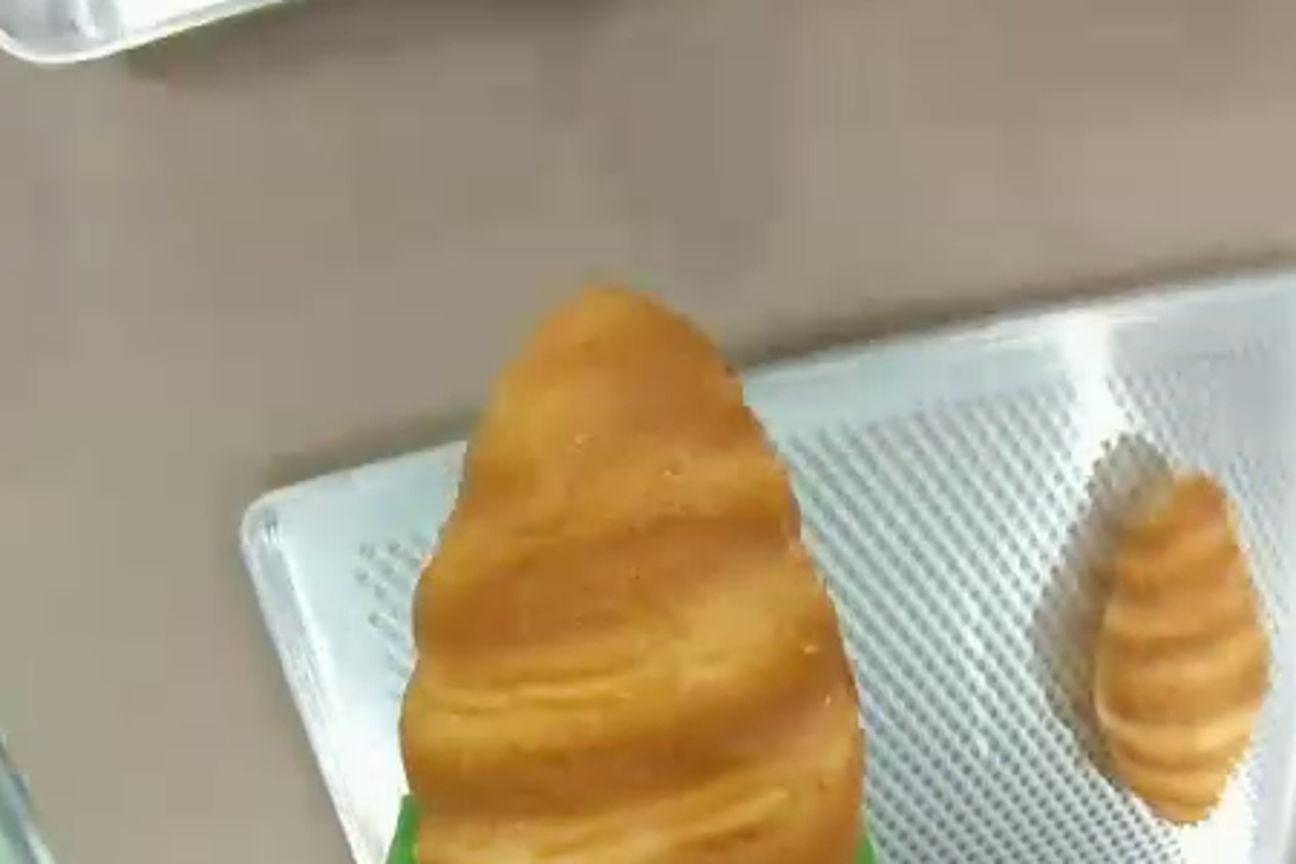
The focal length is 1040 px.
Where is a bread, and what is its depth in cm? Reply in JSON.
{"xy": [637, 747], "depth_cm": 10.6}
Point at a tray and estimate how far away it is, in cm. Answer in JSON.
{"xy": [963, 459], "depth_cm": 33.2}
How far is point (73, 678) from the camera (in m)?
0.309
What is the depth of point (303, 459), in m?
0.300
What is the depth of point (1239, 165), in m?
0.316
